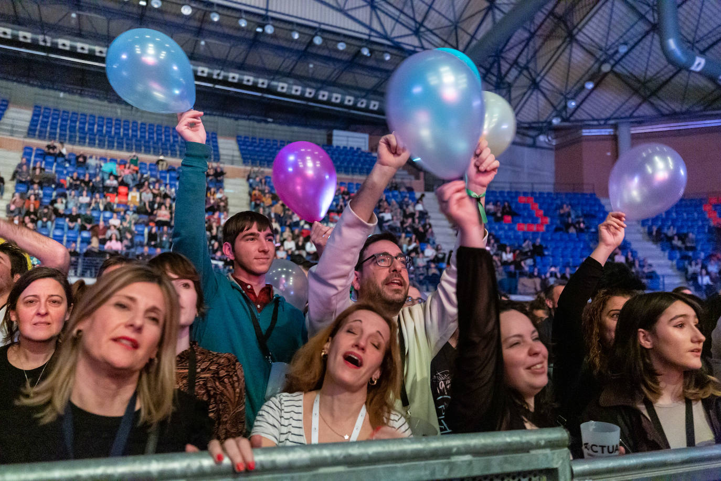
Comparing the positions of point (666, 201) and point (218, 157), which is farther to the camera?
point (218, 157)

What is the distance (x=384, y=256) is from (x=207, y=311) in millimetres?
683

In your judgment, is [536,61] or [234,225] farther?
[536,61]

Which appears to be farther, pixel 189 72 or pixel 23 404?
pixel 189 72

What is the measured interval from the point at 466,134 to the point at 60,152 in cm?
1143

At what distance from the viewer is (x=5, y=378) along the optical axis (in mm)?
1547

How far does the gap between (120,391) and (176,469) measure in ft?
1.95

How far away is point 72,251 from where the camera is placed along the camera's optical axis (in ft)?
25.4

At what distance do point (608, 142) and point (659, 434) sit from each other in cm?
1577

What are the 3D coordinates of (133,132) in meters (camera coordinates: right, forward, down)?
(-5.72, 13.13, -2.72)

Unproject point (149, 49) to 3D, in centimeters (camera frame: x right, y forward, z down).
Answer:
(-90, 222, -81)

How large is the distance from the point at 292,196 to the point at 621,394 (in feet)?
5.51

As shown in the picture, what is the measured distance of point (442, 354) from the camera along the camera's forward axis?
179 cm

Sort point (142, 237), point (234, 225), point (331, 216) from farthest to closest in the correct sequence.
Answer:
point (331, 216) > point (142, 237) > point (234, 225)

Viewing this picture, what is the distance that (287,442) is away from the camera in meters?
1.39

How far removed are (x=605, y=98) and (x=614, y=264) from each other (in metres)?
14.5

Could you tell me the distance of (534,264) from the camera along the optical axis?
1138cm

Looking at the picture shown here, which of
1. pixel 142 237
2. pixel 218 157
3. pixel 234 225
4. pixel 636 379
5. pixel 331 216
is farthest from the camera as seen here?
pixel 218 157

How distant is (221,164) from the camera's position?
42.6ft

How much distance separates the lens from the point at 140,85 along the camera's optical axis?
222 centimetres

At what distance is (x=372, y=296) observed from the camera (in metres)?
1.83

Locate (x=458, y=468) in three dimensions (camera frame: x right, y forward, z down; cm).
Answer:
(16, 84, 37)

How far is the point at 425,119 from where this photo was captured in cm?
137
